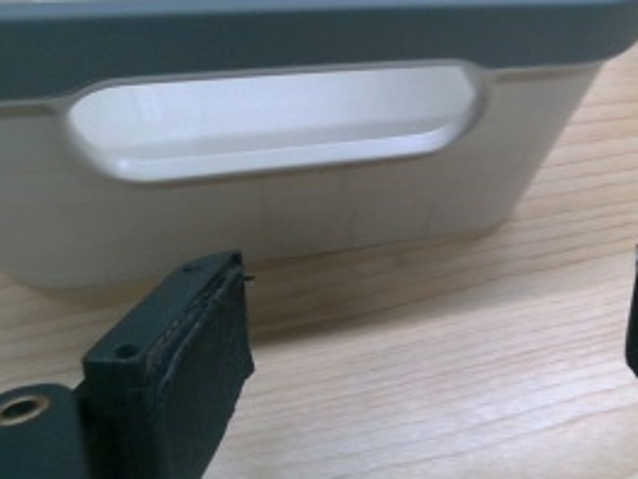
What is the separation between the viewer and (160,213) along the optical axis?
0.139 metres

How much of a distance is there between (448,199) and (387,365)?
53mm

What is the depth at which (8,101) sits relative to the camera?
3.95 inches

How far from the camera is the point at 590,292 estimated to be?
0.166 metres

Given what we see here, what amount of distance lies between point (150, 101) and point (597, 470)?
0.656 feet

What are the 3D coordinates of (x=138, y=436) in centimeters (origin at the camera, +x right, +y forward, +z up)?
(-2.2, 6.8, -2.4)

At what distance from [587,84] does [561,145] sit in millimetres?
84

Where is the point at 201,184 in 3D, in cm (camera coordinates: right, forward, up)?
(-2.7, 13.0, 1.3)

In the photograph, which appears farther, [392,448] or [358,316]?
[358,316]

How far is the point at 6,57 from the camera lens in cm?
9.3

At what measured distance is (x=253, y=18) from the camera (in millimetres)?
93

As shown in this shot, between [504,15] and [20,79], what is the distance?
0.088 m

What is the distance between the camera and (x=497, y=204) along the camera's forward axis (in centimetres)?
16.7

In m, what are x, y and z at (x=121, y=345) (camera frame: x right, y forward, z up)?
(-0.025, 0.070, -0.013)

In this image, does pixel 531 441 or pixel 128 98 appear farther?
pixel 128 98

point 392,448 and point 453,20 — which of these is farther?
point 392,448

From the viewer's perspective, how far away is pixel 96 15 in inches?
3.53

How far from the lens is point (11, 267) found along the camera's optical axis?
0.156 meters

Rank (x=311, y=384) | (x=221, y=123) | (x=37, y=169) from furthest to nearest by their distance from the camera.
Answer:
(x=221, y=123), (x=311, y=384), (x=37, y=169)

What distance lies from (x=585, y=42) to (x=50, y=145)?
0.113 meters

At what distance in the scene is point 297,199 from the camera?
0.470 feet

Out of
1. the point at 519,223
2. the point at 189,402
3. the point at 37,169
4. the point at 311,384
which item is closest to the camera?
the point at 189,402

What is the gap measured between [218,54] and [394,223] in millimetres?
82
